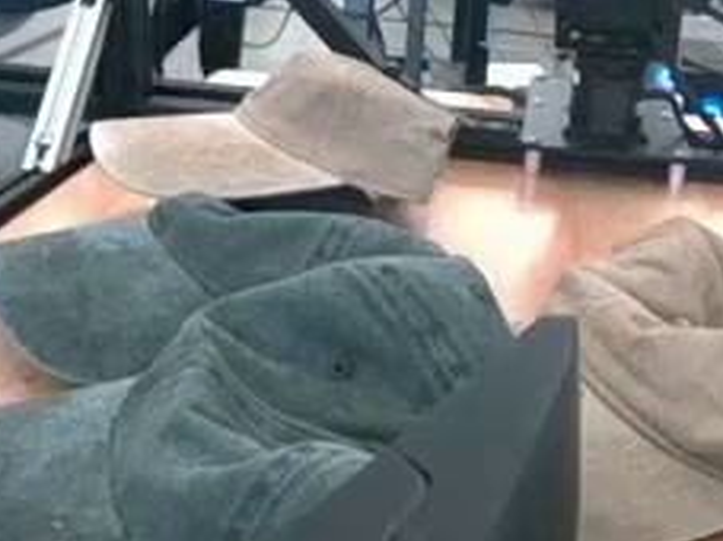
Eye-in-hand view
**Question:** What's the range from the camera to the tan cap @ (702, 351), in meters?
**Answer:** 0.391 m

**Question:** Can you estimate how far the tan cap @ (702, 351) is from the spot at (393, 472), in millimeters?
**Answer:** 344 mm

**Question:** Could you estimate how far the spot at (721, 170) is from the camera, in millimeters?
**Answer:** 753 mm

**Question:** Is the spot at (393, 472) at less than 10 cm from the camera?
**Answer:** Yes

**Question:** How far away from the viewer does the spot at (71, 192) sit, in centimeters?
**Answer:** 69.4 cm

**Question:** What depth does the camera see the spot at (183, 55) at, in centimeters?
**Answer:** 83.2 cm

